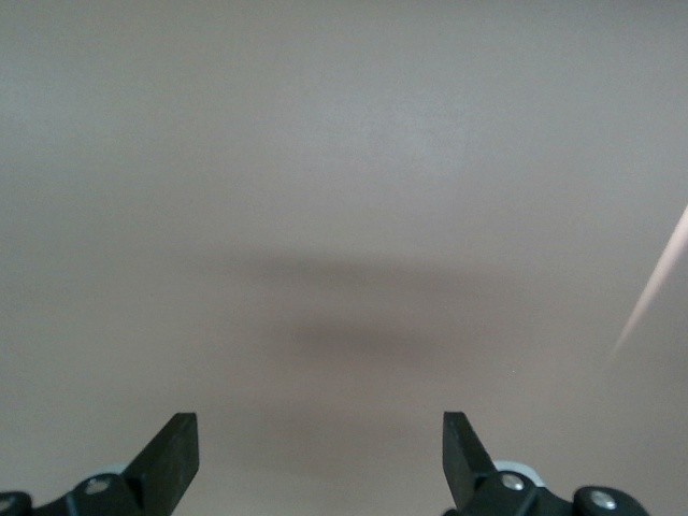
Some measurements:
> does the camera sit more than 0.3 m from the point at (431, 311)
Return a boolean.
True
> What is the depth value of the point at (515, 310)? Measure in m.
Close to 0.497 m.
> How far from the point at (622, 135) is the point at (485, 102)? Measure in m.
They're about 0.155 m apart.
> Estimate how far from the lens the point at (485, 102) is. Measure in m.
It's roughly 0.459 m from the lens.
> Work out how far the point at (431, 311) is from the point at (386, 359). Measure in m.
~0.083 m
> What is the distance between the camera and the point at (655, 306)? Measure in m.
It's roughly 0.484 m from the lens.
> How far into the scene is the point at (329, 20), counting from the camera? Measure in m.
Looks like 0.456 m.
